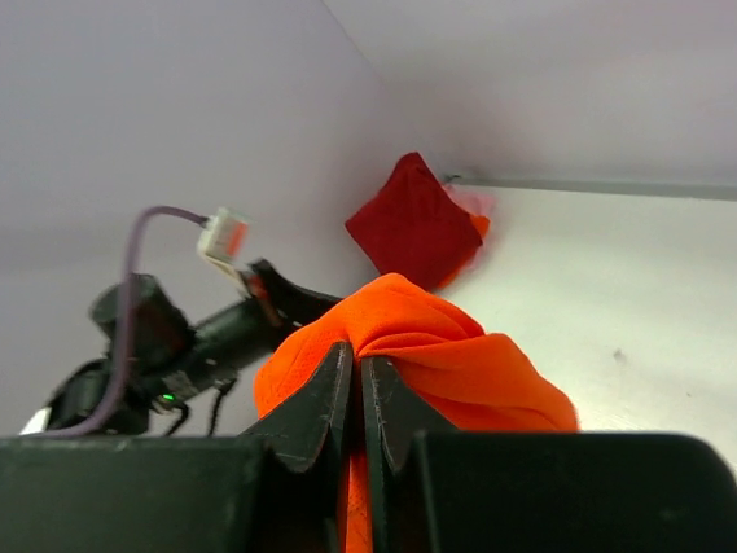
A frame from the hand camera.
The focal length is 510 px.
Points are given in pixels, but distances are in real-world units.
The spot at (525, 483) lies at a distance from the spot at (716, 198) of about 809 mm.
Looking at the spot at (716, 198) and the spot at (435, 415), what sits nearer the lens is the spot at (435, 415).
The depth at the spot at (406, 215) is 856 mm.
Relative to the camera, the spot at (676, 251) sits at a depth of 672 mm.
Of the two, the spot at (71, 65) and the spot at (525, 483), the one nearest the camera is the spot at (525, 483).
